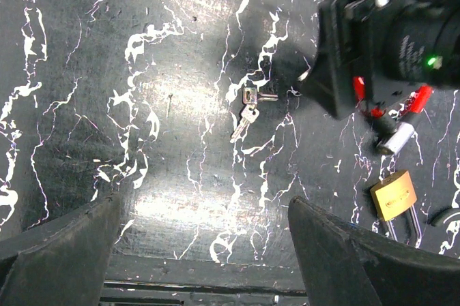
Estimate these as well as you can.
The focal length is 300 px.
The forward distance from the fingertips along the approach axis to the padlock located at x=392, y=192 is 12.6 cm.
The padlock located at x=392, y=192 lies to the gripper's right.
